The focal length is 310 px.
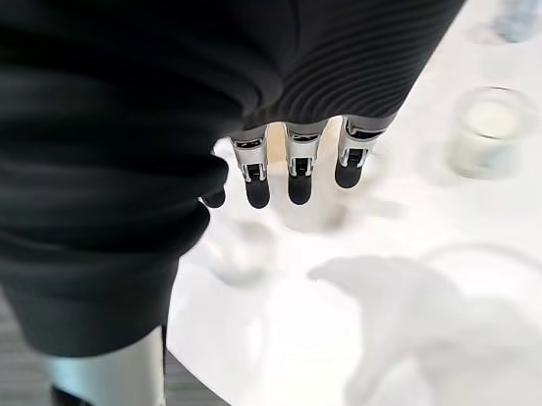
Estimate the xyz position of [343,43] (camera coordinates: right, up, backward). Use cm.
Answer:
(1.6, 3.5, -7.0)

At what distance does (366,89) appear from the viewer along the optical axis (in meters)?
0.089

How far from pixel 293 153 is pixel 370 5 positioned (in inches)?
3.46

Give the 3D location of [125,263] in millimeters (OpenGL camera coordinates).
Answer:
(-25, -10, -52)

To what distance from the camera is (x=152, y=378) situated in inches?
2.74

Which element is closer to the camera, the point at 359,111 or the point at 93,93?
the point at 93,93

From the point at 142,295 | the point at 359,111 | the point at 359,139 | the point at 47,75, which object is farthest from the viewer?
the point at 359,139

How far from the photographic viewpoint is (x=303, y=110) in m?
0.094

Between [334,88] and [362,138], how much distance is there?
0.198ft

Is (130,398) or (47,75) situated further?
(130,398)

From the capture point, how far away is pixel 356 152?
0.538ft

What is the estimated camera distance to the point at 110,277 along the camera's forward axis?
0.169 feet

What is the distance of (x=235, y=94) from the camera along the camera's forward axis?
0.217ft

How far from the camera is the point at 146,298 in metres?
0.061

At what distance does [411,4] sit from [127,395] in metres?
0.098

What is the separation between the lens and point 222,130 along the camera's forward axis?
6.9 centimetres

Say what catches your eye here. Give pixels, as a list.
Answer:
- glass candle (487, 132)
